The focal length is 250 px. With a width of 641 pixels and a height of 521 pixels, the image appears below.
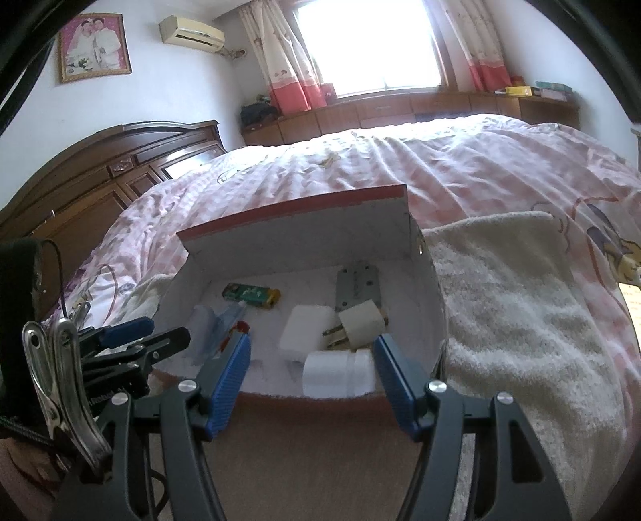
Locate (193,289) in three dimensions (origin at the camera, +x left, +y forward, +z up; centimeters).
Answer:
(15.6, 30.3, -2.1)

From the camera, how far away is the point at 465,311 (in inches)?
7.26

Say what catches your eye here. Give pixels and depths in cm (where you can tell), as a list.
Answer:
- brown floor [313,453]: 14.4 cm
- dark wooden headboard [104,180]
- white jar [336,374]: 14.4 cm
- cream towel [512,304]: 16.8 cm
- plug adapter [362,325]: 16.7 cm

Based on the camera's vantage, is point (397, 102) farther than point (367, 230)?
Yes

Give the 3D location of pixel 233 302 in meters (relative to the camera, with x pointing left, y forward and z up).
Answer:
(0.093, 0.286, -0.035)

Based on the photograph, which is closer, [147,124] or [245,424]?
[245,424]

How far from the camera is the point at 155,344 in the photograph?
0.470 ft

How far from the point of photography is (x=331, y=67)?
200.3cm

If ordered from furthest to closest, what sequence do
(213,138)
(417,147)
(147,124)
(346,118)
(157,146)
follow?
(346,118), (213,138), (157,146), (147,124), (417,147)

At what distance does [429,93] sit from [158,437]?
2614 mm

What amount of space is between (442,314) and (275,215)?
0.588ft

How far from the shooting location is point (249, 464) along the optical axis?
0.145 m

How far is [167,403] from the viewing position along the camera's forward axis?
6.2 cm

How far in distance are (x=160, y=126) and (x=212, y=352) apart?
159.1 cm

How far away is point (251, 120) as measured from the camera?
6.804 ft

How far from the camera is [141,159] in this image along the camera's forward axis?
104.7 centimetres

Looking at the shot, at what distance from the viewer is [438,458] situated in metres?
0.043

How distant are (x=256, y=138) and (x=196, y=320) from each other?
242.9 centimetres
